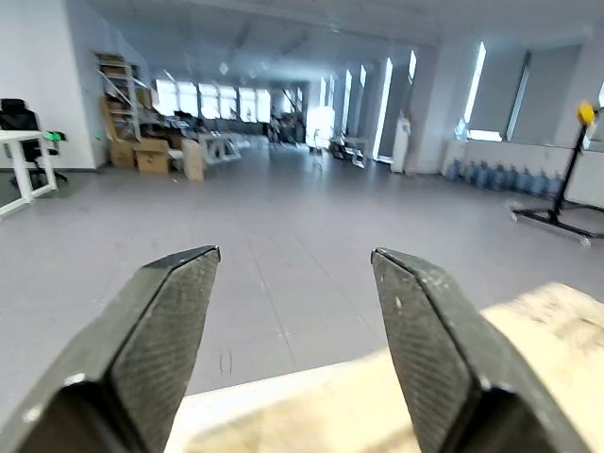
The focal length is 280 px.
Tell me the distance from the camera to the surface at (575, 316). (Unit: centimetres)
Answer: 54.8 cm
If I'm looking through this camera, how far away is the surface at (562, 312) (centimetres)?
Answer: 55.9 cm
At what distance from the camera does the surface at (124, 293) appear (centimetres)?
Answer: 6.2 cm
How far does the surface at (118, 343) lie from the point of view of this shot (centimetres)?
Answer: 5.2 cm
